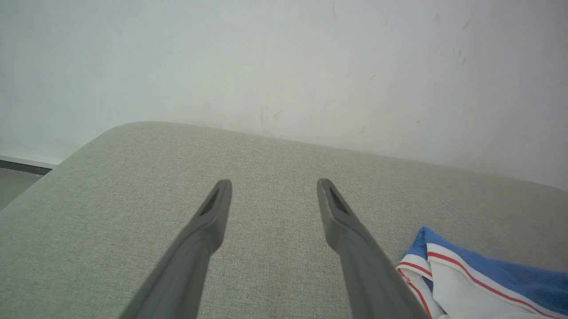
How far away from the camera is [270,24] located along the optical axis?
1.478 ft

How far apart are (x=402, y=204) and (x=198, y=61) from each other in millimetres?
509

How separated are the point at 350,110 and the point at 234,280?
0.464 metres

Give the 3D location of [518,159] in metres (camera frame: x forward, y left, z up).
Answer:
(0.589, -0.664, -0.015)

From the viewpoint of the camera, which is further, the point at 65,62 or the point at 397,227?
the point at 65,62

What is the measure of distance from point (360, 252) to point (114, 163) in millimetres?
386

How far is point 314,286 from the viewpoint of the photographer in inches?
8.13

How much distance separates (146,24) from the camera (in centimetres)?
47.0

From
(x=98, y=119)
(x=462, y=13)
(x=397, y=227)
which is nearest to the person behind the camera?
(x=397, y=227)

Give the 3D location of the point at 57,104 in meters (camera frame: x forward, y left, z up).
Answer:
(0.604, 0.648, 0.145)

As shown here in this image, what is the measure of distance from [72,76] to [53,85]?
84mm

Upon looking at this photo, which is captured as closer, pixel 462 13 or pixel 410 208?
pixel 410 208

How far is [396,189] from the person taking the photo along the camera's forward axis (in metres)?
0.352

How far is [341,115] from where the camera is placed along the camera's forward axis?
1.827ft

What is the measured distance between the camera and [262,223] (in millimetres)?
257

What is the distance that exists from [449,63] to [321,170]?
384 millimetres

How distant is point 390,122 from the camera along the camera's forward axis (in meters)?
0.557

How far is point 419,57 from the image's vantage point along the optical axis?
18.25 inches

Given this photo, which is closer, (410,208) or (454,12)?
(410,208)

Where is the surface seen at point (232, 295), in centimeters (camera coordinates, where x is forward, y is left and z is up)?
(19.4, 4.5, -12.6)

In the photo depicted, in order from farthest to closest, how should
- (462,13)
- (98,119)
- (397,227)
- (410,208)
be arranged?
(98,119) > (462,13) > (410,208) > (397,227)

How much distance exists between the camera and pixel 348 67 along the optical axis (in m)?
0.488

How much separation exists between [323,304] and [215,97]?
50.2 cm
